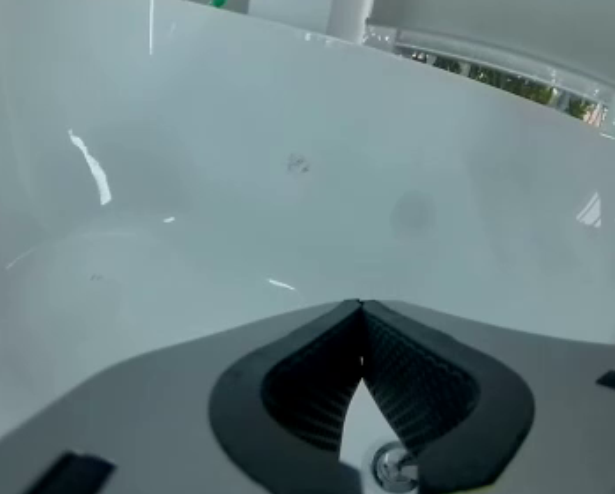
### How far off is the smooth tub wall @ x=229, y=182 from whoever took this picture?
approximately 479mm

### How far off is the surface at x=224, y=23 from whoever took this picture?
approximately 374mm

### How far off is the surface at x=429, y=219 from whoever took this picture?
approximately 351mm

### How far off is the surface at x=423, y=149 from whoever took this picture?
approximately 311mm

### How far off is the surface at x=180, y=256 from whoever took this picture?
approximately 508mm

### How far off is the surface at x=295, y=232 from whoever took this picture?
approximately 459mm

